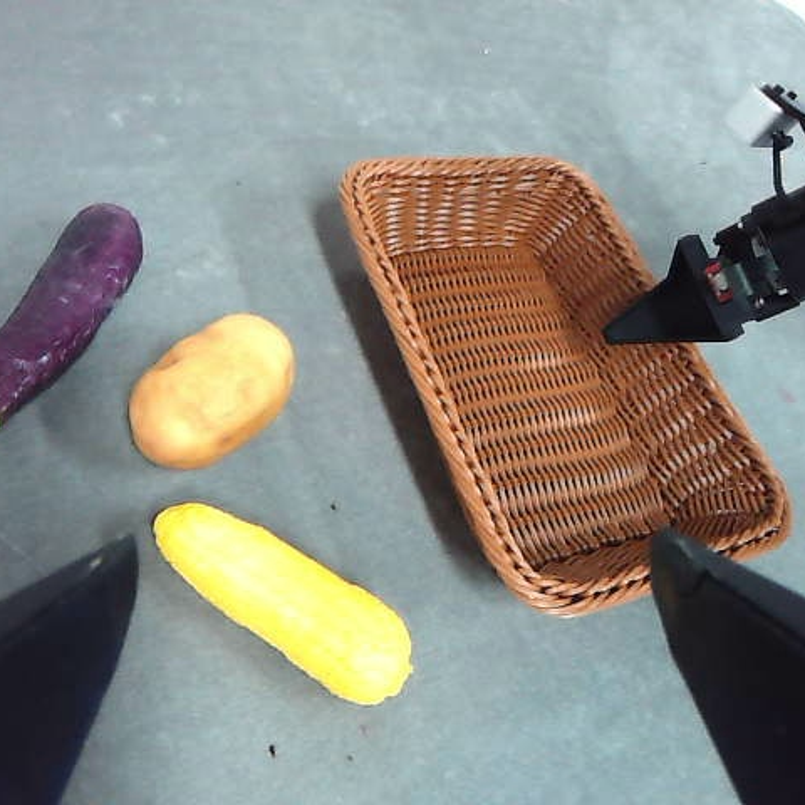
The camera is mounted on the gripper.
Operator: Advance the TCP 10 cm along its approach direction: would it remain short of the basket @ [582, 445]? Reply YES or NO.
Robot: YES
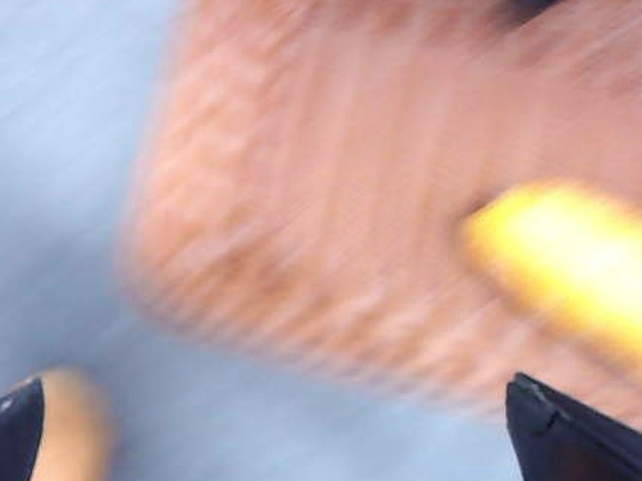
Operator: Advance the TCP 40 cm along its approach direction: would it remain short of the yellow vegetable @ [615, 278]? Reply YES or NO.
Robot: NO
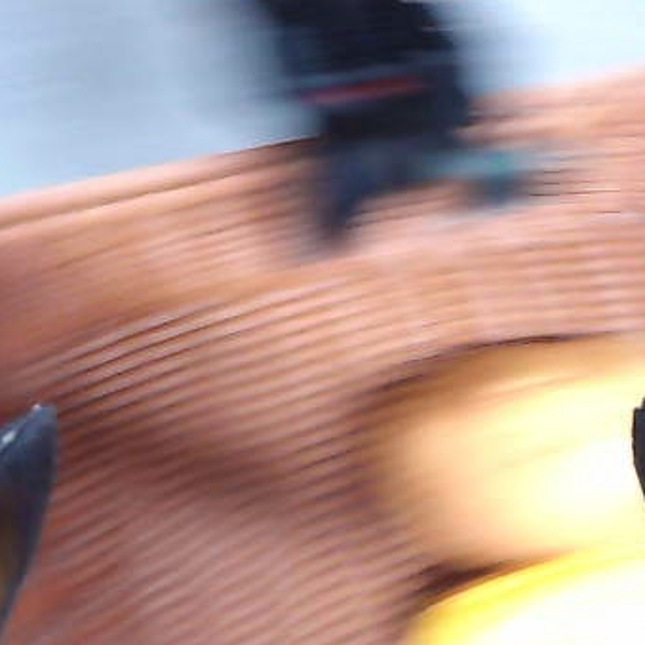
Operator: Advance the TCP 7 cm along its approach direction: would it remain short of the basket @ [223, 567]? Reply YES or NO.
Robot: YES
